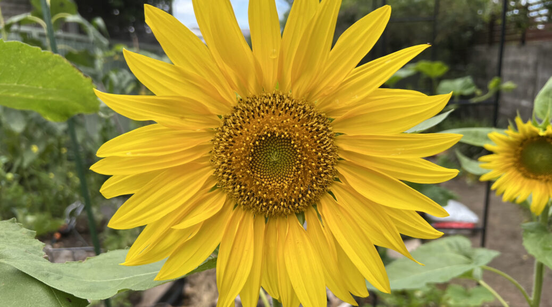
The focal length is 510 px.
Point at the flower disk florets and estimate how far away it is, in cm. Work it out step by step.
Position in the image: (274, 154)
Endpoints: (217, 130), (333, 178)
Apparent span = √((333 - 217)² + (178 - 130)²) = 126 px
Actual span ≈ 7.7 cm
Depth = focal length · actual span / apparent span = 510 · 7.7 / 126 = 31.2 cm
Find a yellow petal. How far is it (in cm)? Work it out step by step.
Position in the image: (162, 110)
Endpoints: (98, 97), (219, 120)
Apparent span = √((219 - 98)² + (120 - 97)²) = 123 px
Actual span ≈ 6.8 cm
Depth = focal length · actual span / apparent span = 510 · 6.8 / 123 = 28.2 cm
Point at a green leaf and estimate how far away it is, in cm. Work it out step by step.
Position in the image: (437, 263)
Endpoints: (368, 285), (497, 252)
Apparent span = √((497 - 368)² + (285 - 252)²) = 133 px
Actual span ≈ 12.7 cm
Depth = focal length · actual span / apparent span = 510 · 12.7 / 133 = 48.7 cm
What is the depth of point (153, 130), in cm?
28.3
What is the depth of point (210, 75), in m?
0.282
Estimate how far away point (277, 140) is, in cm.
32.2
